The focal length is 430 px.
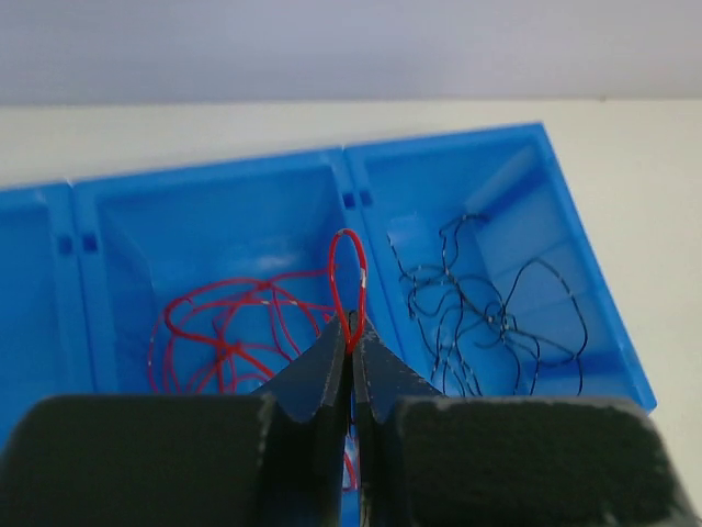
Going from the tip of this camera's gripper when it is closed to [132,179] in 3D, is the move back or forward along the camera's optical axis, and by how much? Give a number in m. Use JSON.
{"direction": "forward", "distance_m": 0.086}

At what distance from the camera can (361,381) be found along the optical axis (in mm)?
86

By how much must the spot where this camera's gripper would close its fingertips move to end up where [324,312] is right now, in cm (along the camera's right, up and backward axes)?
(-2.2, -1.7, -19.8)

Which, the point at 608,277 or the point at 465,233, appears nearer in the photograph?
the point at 465,233

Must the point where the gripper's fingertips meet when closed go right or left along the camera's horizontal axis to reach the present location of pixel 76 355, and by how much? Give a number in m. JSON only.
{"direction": "left", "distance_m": 0.131}

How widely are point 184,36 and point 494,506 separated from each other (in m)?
0.364

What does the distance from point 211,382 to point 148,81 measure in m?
0.246

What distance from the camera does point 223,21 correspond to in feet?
1.001

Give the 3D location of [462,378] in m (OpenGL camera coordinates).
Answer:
(0.090, -0.089, -0.355)

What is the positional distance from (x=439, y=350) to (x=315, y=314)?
10.6 centimetres

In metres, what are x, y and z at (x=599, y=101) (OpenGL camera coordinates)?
(0.282, 0.194, -0.489)

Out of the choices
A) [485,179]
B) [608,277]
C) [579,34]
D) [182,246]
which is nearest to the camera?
[182,246]

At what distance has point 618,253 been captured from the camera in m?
0.433

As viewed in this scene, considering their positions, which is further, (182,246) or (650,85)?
(650,85)

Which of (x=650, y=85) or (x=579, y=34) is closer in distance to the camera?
(x=579, y=34)

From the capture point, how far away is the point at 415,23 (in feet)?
1.109

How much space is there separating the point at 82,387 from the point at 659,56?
564 millimetres

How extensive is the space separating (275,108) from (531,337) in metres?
0.301

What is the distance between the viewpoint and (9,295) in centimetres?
29.6

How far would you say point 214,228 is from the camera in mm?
302

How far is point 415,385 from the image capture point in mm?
83

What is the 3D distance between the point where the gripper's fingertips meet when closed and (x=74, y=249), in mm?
160

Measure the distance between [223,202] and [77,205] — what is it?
3.10 inches

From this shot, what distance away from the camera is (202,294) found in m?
0.332

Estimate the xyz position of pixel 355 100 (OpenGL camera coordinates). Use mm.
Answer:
(2, 165, -418)

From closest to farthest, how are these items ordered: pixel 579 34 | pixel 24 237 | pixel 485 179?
pixel 24 237, pixel 485 179, pixel 579 34

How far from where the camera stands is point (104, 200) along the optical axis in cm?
23.2
